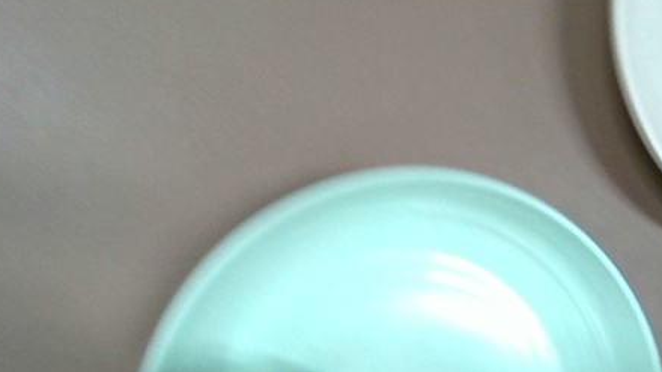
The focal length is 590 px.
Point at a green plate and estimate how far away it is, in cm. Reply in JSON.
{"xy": [440, 298], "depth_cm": 23.2}
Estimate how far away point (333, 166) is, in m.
0.23
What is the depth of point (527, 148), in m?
0.25
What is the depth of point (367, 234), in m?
0.22
